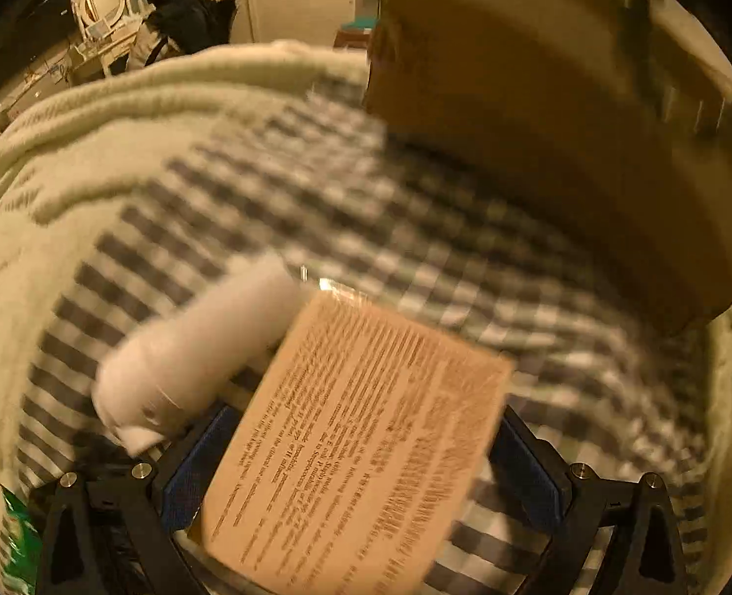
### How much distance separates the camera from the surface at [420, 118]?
Looks like 151 millimetres.

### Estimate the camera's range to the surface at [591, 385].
About 93 millimetres.

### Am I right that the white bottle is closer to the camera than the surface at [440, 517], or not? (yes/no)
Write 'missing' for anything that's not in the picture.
No

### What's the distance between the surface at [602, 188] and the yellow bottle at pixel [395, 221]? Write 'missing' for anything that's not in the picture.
missing

